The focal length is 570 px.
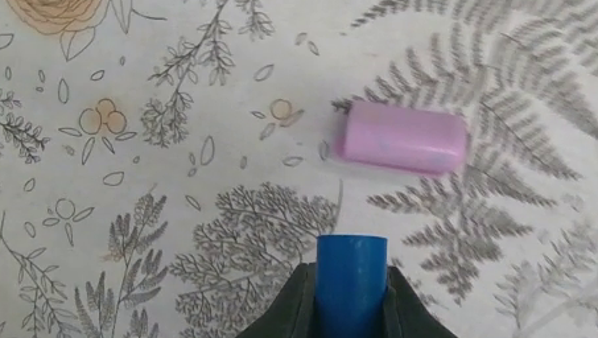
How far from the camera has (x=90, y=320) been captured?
9.38 inches

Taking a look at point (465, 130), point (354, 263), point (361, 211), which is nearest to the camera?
point (354, 263)

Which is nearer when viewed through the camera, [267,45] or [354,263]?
[354,263]

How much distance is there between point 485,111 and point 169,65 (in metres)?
0.115

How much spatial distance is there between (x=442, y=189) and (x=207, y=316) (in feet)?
0.348

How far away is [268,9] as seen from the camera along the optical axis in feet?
0.669

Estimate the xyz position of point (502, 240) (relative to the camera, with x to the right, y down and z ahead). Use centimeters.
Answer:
(7.6, 2.7, 20.5)

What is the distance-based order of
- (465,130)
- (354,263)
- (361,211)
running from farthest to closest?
(361,211) > (465,130) > (354,263)

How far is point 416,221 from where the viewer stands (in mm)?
209

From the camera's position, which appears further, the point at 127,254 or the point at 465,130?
the point at 127,254

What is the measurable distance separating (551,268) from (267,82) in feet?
0.415

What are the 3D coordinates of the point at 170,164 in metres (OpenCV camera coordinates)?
(-0.047, -0.001, 0.220)

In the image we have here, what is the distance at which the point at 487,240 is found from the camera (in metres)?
0.206

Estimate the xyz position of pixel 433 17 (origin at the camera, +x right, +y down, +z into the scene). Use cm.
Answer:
(4.7, -5.2, 19.5)

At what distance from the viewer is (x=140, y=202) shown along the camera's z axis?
8.86 inches

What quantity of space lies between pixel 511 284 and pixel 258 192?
0.103 m

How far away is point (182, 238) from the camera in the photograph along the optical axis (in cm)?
22.5

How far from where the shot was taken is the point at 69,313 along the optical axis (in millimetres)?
239

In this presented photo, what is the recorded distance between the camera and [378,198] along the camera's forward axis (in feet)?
0.689

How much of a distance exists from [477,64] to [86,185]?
0.153 m

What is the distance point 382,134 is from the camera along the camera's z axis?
18.5 centimetres

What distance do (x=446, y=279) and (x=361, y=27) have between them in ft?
0.324
